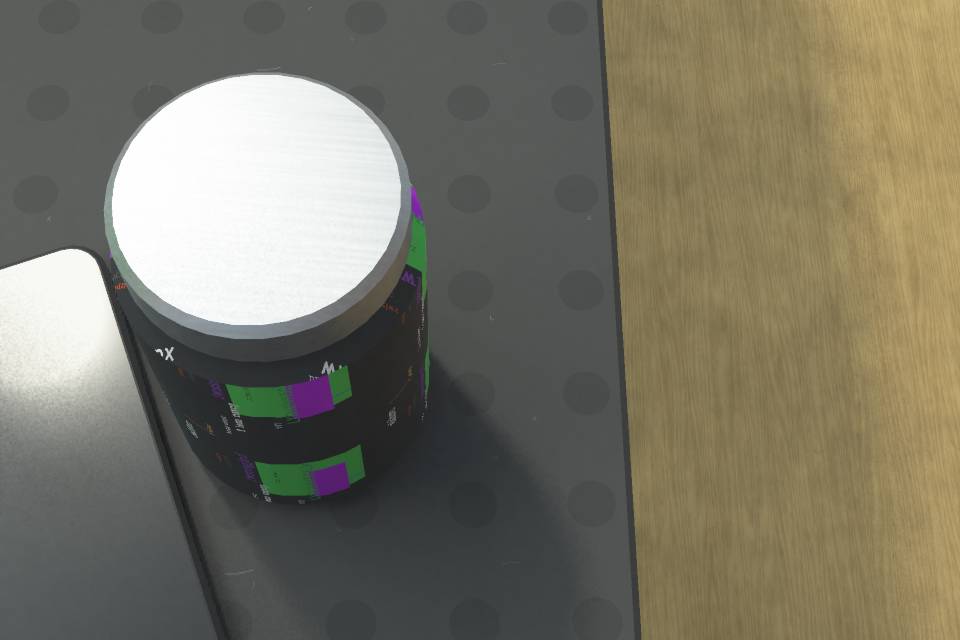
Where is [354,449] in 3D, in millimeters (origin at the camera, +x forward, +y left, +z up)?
(330, 29, -30)

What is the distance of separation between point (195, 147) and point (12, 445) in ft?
0.382

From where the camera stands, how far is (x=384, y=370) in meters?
0.303

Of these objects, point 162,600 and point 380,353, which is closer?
point 380,353

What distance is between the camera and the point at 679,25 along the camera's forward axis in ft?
4.976

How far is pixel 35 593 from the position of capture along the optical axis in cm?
34.1

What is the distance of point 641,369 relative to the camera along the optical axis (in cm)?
134.8

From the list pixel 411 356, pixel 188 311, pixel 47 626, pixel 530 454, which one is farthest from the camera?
pixel 530 454

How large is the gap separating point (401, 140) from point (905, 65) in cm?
121.3

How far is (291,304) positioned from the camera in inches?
10.60

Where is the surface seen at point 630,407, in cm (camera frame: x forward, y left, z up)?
(133.1, -14.2, -8.2)

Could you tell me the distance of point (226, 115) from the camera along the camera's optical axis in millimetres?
287

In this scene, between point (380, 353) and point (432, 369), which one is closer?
point (380, 353)

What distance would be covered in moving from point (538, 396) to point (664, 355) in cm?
99.3

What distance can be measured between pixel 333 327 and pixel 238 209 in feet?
0.099

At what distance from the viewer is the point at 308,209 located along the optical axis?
0.278 m

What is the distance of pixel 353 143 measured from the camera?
0.285 meters

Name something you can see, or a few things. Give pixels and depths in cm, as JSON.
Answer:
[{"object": "jar", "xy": [276, 282], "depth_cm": 27.1}]
